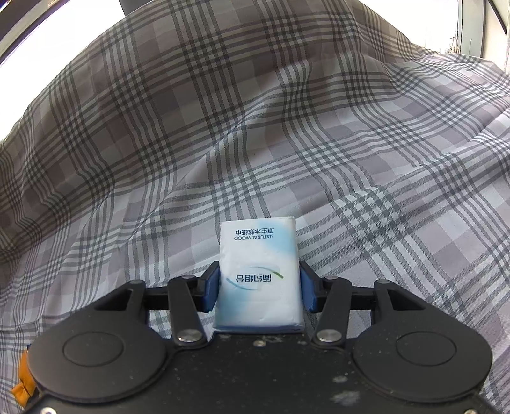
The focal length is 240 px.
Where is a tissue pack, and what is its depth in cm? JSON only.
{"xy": [259, 296], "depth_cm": 11.3}
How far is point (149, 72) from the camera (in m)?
0.219
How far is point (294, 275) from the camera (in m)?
0.120
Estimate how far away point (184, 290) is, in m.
0.083
